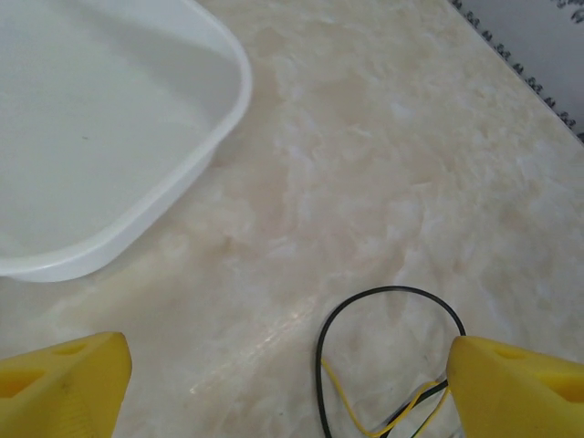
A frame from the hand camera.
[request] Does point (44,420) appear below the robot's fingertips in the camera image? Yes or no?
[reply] yes
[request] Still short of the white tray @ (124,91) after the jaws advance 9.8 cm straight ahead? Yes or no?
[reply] yes
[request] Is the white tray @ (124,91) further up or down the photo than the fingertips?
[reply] up
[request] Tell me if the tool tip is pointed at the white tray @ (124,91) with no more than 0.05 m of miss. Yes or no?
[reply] no
